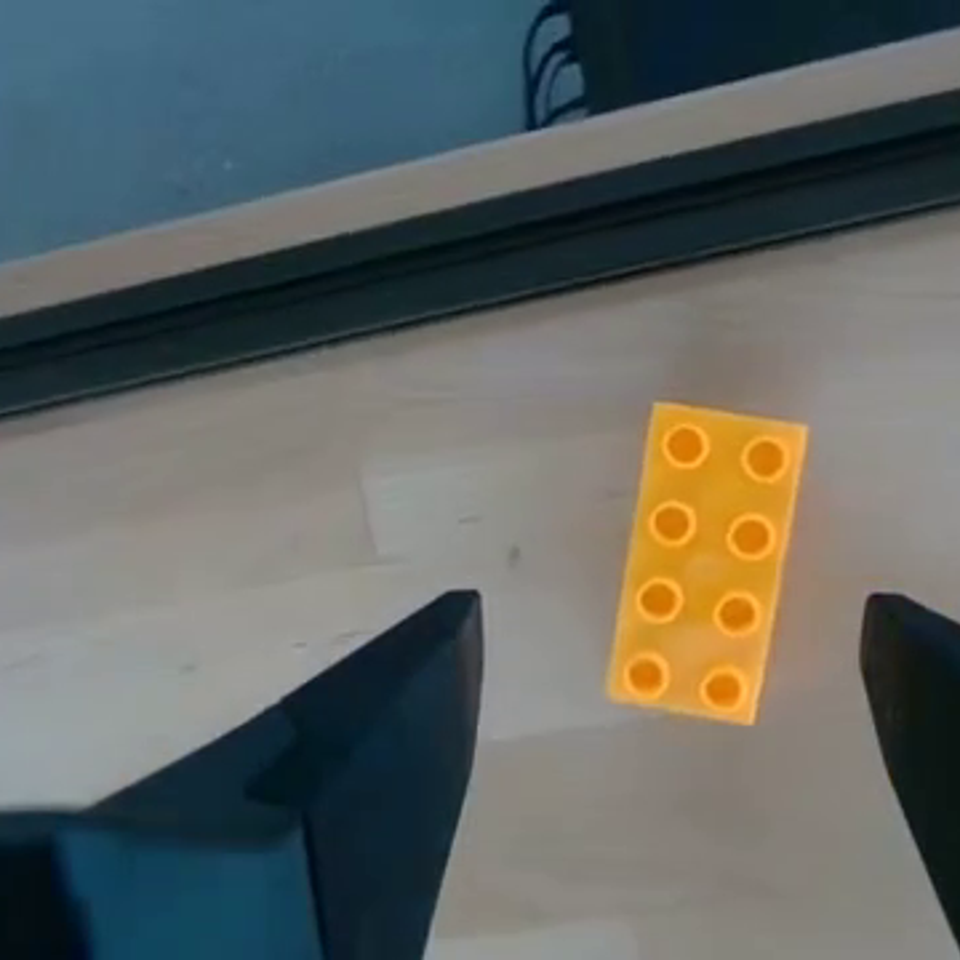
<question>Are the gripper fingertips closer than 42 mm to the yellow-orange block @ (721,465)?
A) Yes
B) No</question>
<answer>B</answer>
